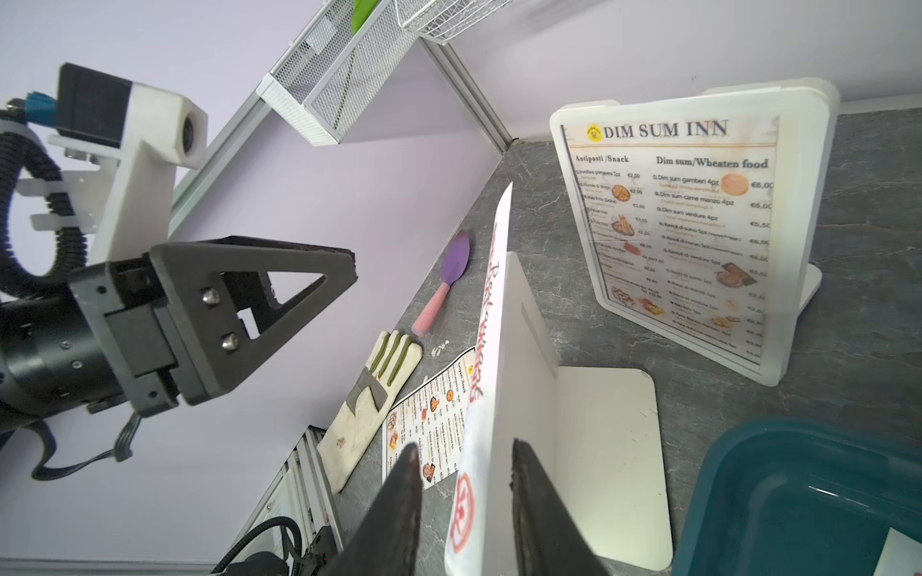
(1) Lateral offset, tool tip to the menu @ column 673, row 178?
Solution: 13.7 cm right or so.
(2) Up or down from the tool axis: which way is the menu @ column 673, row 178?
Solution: Shift up.
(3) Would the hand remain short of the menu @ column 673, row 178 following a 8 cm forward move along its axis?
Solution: yes
